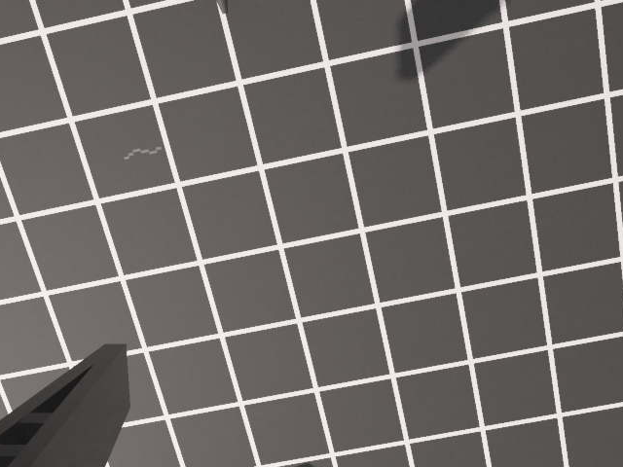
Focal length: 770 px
viewer distance to point (557, 245) (cm) = 18
point-to-point distance point (201, 410)–point (34, 42) (cm) = 10
estimated 3D distance, point (587, 434) to point (364, 351) (cm) = 6
point (587, 434) distance to camera (cm) = 20
point (18, 351) depth (from camera) (cm) = 20
est. distance point (35, 44) to point (18, 351) (cm) = 8
